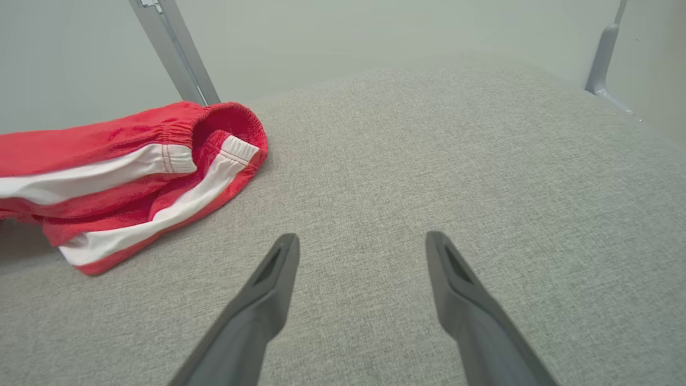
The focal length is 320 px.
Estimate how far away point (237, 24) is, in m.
0.58
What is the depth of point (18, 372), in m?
0.18
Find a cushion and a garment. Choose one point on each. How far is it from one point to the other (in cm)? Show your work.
Cushion: pixel (456, 145), depth ≈ 26.2 cm
Garment: pixel (114, 181), depth ≈ 20.7 cm
Offset across the image ≈ 24.8 cm
Depth offset = 26.2 - 20.7 = 5.5 cm
Straight-line distance = √(offset across the image² + depth offset²) = √(24.8² + 5.5²) = 25.4 cm
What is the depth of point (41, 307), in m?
0.20
